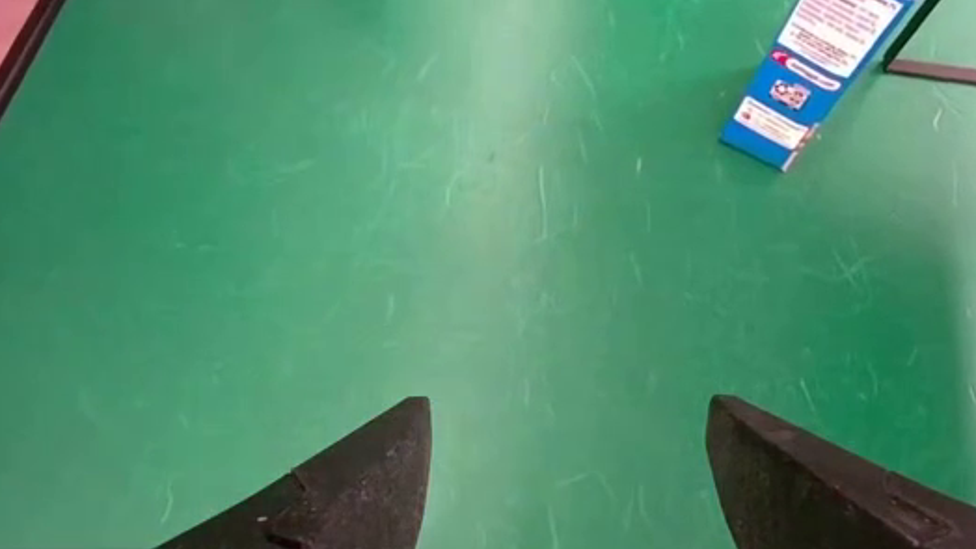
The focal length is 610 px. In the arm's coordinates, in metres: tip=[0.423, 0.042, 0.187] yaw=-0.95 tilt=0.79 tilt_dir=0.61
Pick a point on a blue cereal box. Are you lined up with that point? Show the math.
Blue cereal box: at (839, 25)
Spot straight below the gripper: (550, 536)
Error right in the picture ≈ 0.122 m
Error up in the picture ≈ 0.197 m
Picture right, in the arm's axes = (cos(yaw), sin(yaw)) = (cos(-0.95), sin(-0.95)) = (0.582, -0.813)
Picture up, in the arm's axes = (-sin(yaw), cos(yaw)) = (0.813, 0.582)
Move = error right · picture right + error up · picture up = 0.122 · (0.582, -0.813) + 0.197 · (0.813, 0.582) = (0.231, 0.015) m
New position = tip + move = (0.423, 0.042) + (0.231, 0.015) = (0.654, 0.057) m
Distance to move = √(0.231² + 0.015²) = 0.231 m
Lined up (within 0.02 m)? 0.231 ≥ 0.02, so no
